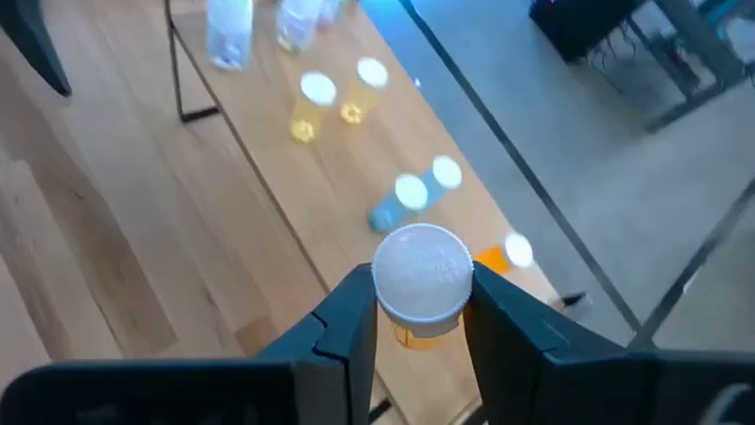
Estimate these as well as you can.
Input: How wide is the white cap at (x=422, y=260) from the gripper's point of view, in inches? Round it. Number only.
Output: 1
